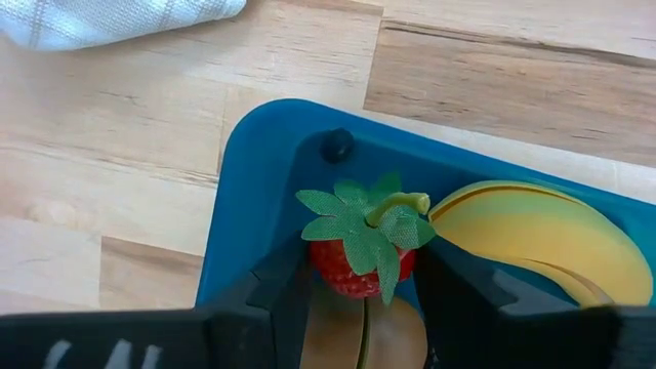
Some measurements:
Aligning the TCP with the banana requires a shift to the right.
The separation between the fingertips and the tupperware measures 1.8 in.
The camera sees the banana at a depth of 4.9 in.
